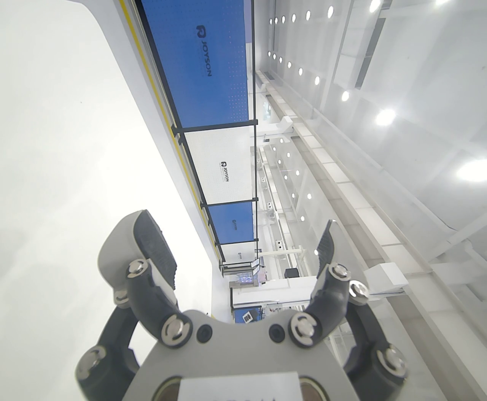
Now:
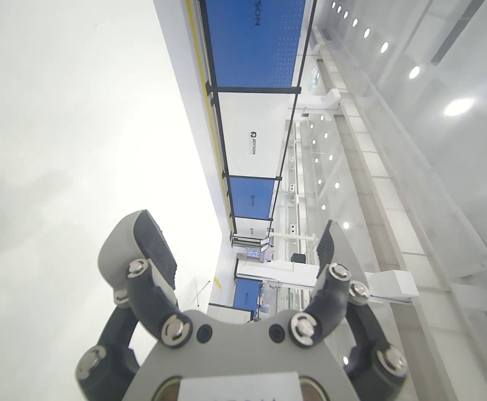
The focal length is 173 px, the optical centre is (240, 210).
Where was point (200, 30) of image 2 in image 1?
[159, 83]
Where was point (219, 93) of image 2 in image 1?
[185, 133]
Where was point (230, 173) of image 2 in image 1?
[208, 202]
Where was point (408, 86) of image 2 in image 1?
[343, 106]
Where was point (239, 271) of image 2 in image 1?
[235, 301]
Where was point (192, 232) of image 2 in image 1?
[182, 266]
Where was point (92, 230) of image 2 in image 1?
[90, 277]
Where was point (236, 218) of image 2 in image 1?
[222, 246]
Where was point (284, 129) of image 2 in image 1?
[250, 155]
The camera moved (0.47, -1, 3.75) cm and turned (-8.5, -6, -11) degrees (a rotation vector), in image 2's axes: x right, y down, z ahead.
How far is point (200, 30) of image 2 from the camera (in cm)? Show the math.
Match in image 1: (159, 83)
Lens distortion: too large to triangulate
Depth ≈ 164.2 cm
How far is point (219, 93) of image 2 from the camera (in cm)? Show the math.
Match in image 1: (185, 133)
Lens distortion: small
Without the rotation = (185, 133) rotated by (8.5, 6, 11) degrees = (219, 94)
Disparity in y = 94 − 93 = 1 px, too small to triangulate
Depth ≈ 206.6 cm
